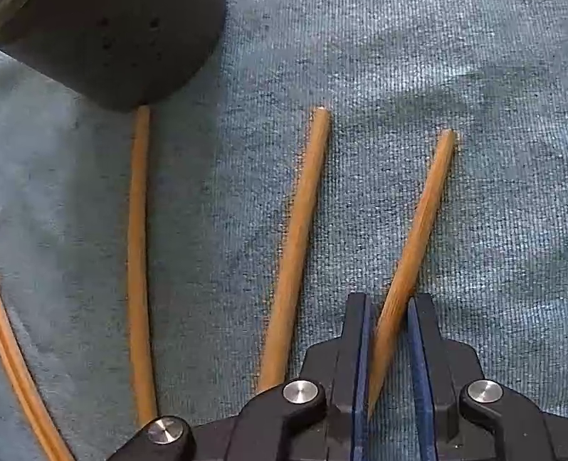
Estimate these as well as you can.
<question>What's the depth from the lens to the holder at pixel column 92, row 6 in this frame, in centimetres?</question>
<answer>10.2 centimetres</answer>
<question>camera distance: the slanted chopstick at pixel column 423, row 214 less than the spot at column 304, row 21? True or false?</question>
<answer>true</answer>
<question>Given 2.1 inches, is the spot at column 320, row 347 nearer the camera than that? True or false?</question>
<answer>false</answer>
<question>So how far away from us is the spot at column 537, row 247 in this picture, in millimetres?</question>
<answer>112 millimetres</answer>
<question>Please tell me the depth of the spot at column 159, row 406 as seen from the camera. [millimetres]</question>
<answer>149 millimetres</answer>
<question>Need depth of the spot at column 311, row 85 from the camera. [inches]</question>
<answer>5.5 inches</answer>
